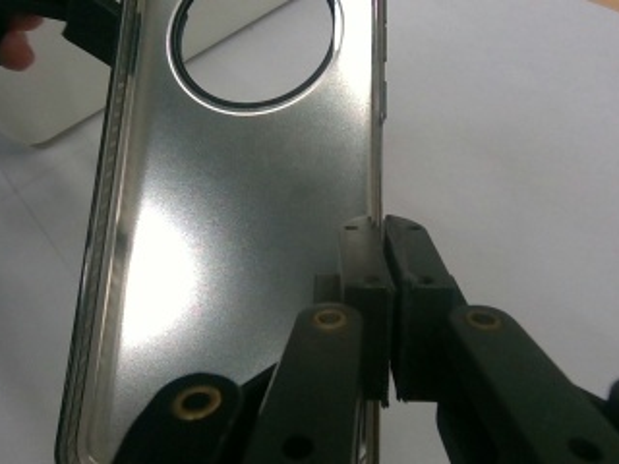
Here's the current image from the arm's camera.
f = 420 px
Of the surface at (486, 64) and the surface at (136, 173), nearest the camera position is the surface at (136, 173).
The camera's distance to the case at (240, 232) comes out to 10.1 cm.
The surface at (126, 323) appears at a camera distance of 9.9 cm.
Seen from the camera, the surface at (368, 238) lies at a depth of 9.0 cm.
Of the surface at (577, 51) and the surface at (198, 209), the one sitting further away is the surface at (577, 51).
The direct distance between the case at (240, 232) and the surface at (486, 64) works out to 25.7 cm.
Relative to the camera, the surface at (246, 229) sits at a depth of 10.1 cm.
